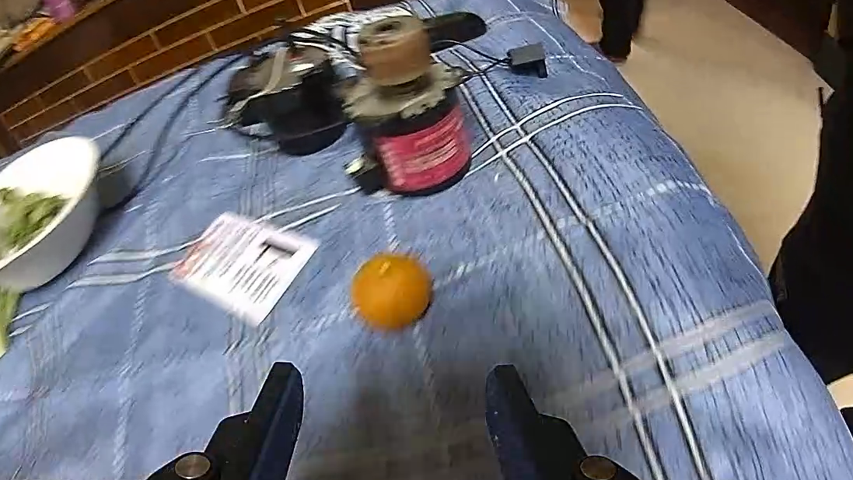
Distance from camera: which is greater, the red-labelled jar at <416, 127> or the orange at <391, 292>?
The red-labelled jar.
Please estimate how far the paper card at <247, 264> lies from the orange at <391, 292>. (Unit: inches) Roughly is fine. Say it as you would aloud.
Four inches.
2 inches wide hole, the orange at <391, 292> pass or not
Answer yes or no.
Yes.
